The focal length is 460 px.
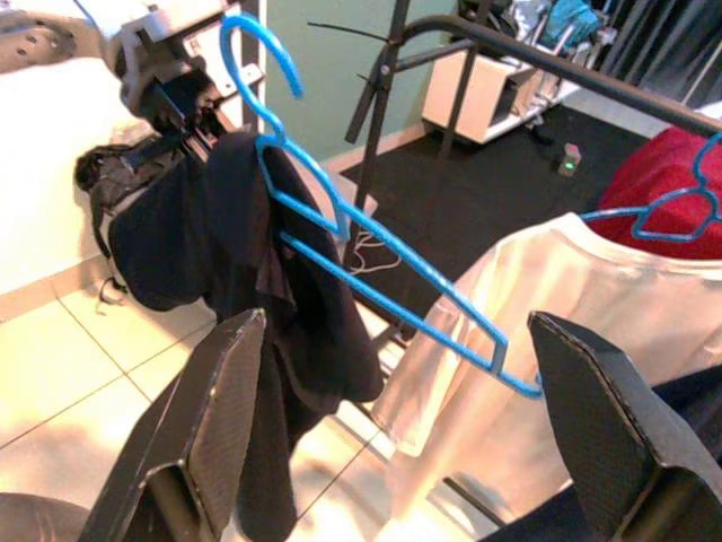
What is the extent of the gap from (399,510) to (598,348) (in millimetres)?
703

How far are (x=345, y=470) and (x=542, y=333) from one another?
1.018 m

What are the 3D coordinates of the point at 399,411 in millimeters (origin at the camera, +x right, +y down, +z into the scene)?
(50, 180, 543)

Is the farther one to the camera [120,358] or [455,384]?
[120,358]

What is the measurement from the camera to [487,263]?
1.514ft

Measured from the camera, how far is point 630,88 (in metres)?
0.430

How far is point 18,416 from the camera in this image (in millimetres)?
1007

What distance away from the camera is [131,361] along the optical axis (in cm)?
115.5

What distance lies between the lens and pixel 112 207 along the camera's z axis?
3.516 ft

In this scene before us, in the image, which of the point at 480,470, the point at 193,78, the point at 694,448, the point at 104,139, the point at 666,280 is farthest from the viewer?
the point at 104,139

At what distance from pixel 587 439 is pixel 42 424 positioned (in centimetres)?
122.6

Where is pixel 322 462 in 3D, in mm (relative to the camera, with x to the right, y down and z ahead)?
(-82, 454, 1024)

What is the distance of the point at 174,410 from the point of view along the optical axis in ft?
0.249

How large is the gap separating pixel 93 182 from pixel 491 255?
1.009m

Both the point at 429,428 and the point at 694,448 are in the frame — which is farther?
the point at 429,428

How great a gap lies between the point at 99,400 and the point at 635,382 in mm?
1223

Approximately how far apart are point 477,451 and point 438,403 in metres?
0.154

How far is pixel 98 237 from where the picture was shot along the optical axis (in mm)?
1096

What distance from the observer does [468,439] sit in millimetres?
601

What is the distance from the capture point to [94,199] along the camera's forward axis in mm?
1060

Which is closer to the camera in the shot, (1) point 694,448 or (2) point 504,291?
(1) point 694,448

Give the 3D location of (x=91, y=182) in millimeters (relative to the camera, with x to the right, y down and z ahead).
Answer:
(-637, -188, 1088)

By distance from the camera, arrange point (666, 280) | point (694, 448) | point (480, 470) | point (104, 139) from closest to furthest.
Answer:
1. point (694, 448)
2. point (666, 280)
3. point (480, 470)
4. point (104, 139)
